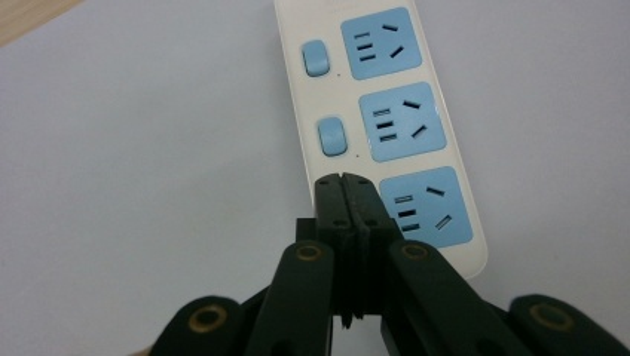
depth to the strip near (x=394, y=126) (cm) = 15.0
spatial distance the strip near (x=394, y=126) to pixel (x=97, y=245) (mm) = 181
